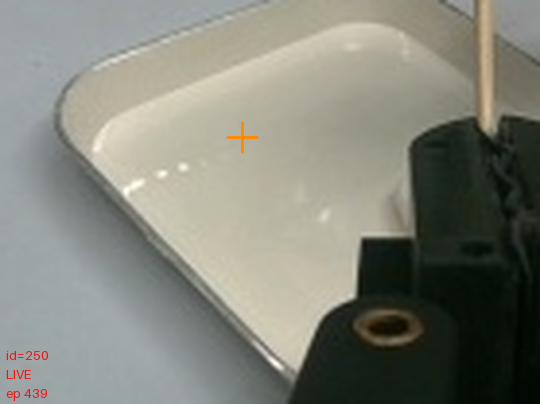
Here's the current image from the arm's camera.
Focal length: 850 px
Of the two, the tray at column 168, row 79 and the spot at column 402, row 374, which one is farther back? The tray at column 168, row 79
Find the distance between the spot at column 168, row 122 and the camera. 28.7 centimeters
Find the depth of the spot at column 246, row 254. 24.8 centimeters
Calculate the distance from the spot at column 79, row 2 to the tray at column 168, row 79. 6.9 centimeters
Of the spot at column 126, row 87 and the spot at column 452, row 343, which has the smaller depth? The spot at column 452, row 343
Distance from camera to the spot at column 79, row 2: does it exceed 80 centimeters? No
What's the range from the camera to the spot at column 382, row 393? 6.4 centimeters
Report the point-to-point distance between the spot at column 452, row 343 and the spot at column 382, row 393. 0.8 centimeters
